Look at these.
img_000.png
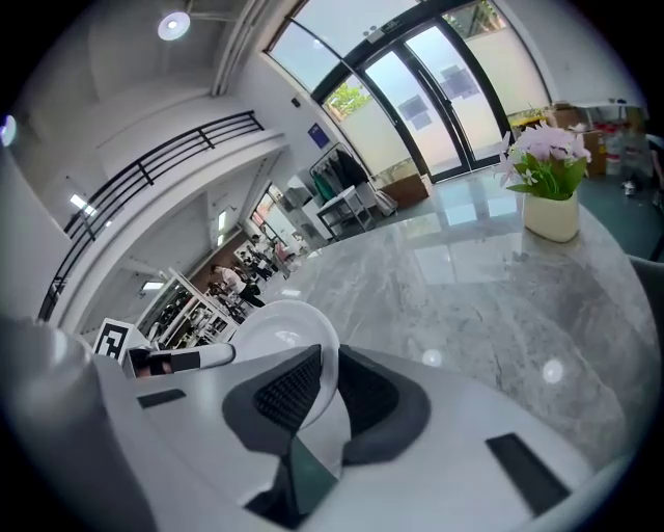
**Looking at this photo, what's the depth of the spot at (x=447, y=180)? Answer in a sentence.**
The distance between the camera and the spot at (x=447, y=180) comes out to 7ft.

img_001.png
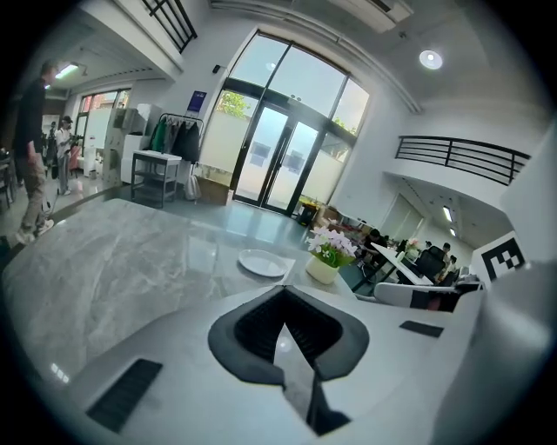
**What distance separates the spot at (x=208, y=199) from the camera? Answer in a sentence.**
Measured from the camera, the spot at (x=208, y=199) is 8ft away.

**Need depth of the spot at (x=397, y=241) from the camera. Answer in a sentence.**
From the lens, the spot at (x=397, y=241) is about 14ft away.

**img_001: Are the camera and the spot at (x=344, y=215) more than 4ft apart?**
yes

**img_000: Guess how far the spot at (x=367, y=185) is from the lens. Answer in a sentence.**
The estimated depth of the spot at (x=367, y=185) from the camera is 8ft.

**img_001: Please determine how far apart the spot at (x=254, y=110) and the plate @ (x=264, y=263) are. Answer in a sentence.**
distance from the spot at (x=254, y=110) to the plate @ (x=264, y=263) is roughly 11ft

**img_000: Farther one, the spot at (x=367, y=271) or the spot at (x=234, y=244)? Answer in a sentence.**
Out of the spot at (x=367, y=271) and the spot at (x=234, y=244), the one further from the camera is the spot at (x=234, y=244).

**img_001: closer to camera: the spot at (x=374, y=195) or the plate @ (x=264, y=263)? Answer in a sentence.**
Checking the spot at (x=374, y=195) against the plate @ (x=264, y=263), the one with less depth is the plate @ (x=264, y=263).

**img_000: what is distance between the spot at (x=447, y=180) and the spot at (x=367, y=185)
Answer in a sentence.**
The distance of the spot at (x=447, y=180) from the spot at (x=367, y=185) is about 5ft.

